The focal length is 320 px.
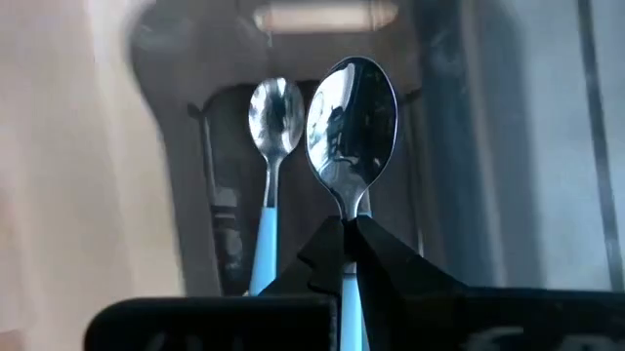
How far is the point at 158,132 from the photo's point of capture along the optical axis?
0.175 metres

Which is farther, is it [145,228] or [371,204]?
[371,204]

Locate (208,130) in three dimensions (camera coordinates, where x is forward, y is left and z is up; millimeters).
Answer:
(181, 63, 26)

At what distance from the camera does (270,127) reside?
17.5cm

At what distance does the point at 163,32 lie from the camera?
0.574 ft

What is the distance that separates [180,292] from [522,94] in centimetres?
26.2

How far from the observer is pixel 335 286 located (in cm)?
6.1

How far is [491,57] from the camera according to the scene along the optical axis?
221 mm

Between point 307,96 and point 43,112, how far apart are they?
5.49 inches

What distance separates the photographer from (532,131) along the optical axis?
0.229m

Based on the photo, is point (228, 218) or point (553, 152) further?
point (553, 152)

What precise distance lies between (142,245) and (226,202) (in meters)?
0.050

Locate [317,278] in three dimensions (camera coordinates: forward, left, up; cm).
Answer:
(6.4, 0.0, -2.1)

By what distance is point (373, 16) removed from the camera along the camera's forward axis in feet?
0.666

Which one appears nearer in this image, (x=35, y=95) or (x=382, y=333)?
(x=382, y=333)

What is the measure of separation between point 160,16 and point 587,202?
0.321m

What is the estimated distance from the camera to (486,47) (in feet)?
0.722
